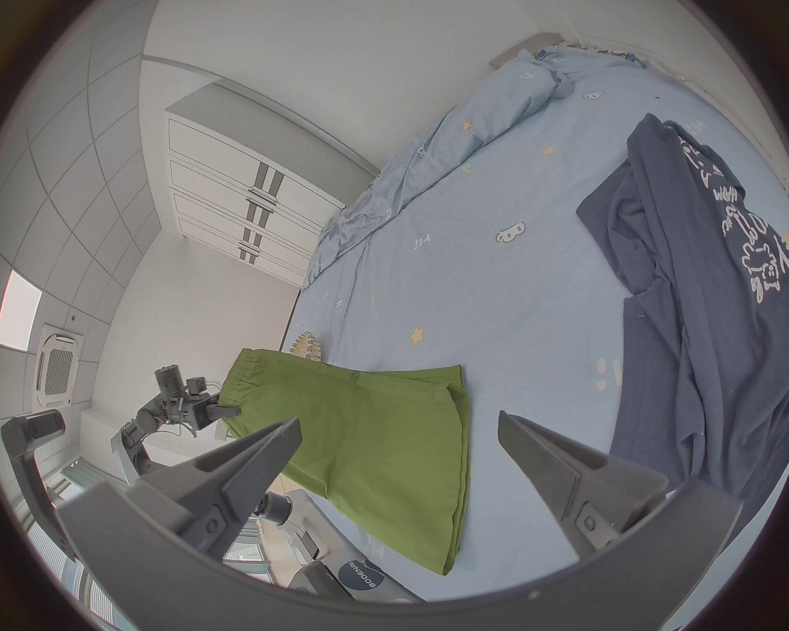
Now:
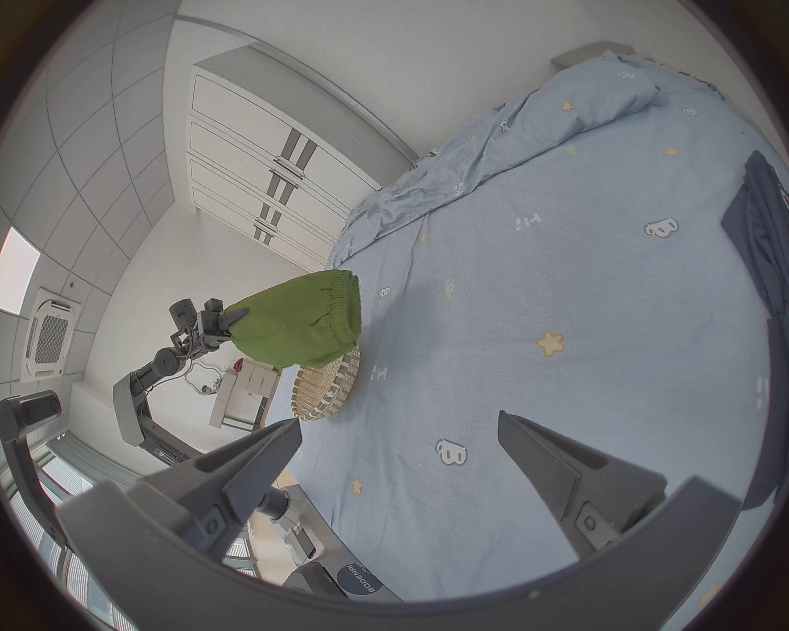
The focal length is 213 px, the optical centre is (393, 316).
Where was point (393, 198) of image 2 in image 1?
[346, 221]
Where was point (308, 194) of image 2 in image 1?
[283, 217]
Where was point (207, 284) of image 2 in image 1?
[200, 305]
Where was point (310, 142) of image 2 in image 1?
[277, 172]
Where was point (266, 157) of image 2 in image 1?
[241, 188]
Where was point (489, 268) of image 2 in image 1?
[394, 281]
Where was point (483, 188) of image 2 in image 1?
[404, 211]
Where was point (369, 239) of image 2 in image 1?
[332, 258]
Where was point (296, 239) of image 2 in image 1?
[278, 257]
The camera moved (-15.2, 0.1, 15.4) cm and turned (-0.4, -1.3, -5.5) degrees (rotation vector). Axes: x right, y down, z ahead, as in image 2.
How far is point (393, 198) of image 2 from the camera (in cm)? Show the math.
Match in image 1: (346, 221)
Lens distortion: too large to triangulate
Estimated depth ≈ 77.2 cm
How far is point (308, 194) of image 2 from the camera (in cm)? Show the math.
Match in image 1: (283, 217)
Lens distortion: too large to triangulate
Estimated depth ≈ 136.2 cm
